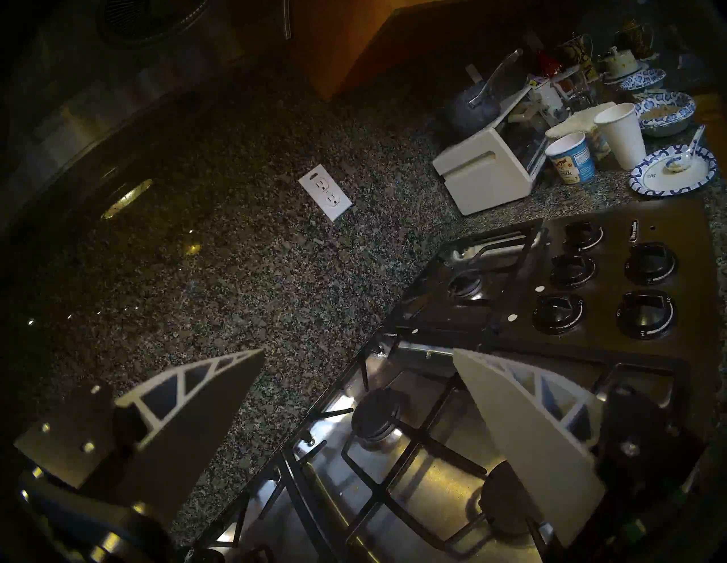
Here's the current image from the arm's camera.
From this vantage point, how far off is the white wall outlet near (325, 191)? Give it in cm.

59.3 cm

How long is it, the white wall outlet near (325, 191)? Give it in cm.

11.4 cm

